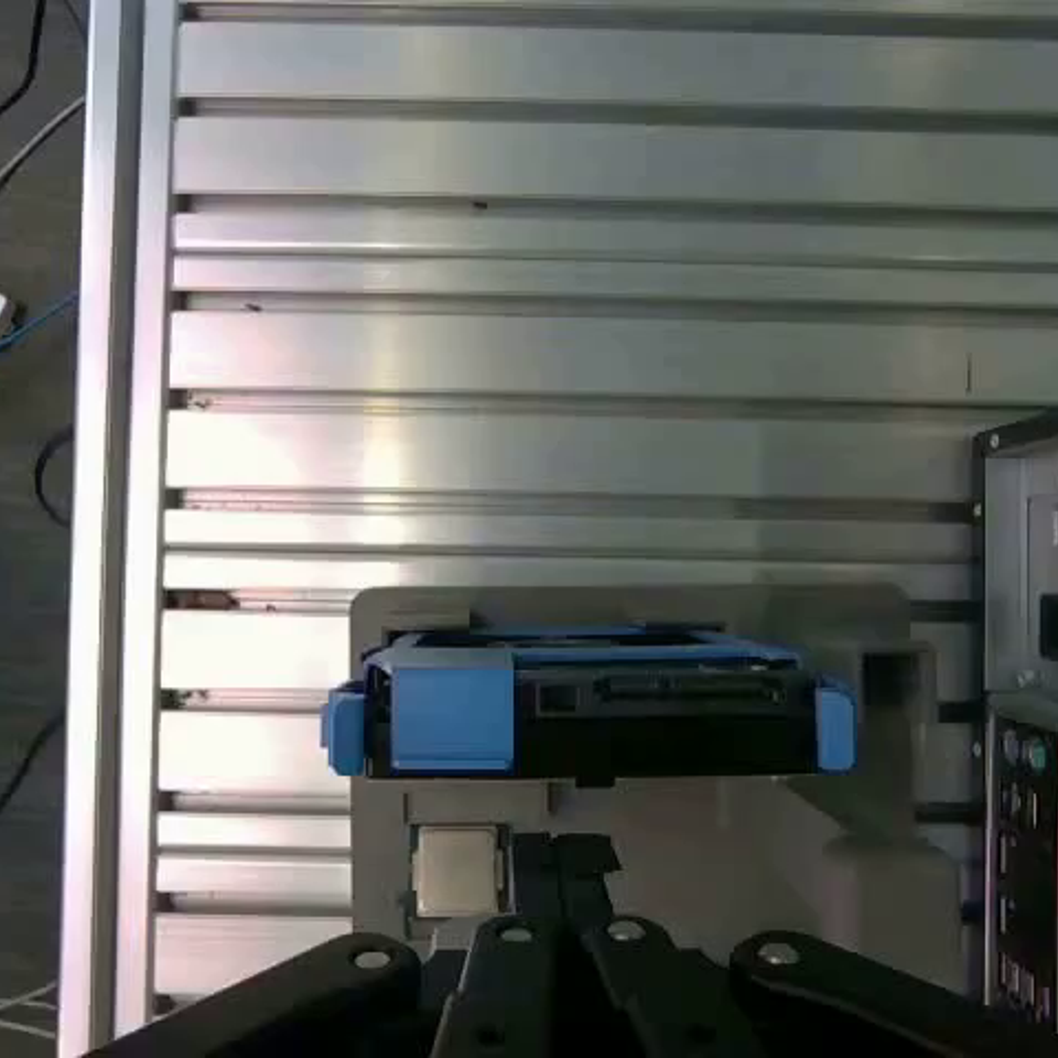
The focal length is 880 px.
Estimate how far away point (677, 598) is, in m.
0.34
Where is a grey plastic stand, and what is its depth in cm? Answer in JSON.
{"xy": [858, 838], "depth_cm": 21.1}
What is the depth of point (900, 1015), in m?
0.09
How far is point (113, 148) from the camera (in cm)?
34.9
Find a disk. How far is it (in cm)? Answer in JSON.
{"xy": [594, 702], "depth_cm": 19.1}
